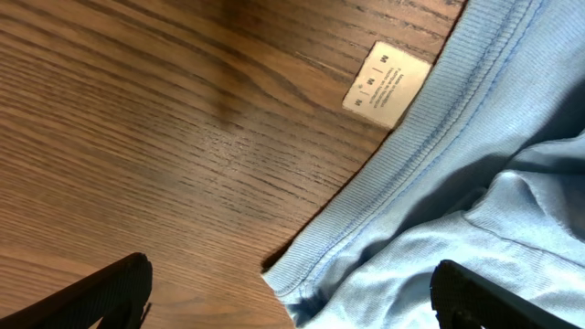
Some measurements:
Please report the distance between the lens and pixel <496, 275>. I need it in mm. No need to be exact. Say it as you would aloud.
one hundred fifty-nine millimetres
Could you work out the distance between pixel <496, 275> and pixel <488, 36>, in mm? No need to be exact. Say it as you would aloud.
one hundred twenty-seven millimetres
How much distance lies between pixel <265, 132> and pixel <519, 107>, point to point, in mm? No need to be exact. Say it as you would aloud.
ninety-seven millimetres
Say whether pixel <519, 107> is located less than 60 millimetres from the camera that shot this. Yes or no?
no
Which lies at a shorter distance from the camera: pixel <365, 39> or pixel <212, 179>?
pixel <365, 39>
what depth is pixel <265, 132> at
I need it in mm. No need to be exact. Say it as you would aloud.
one hundred twenty-two millimetres
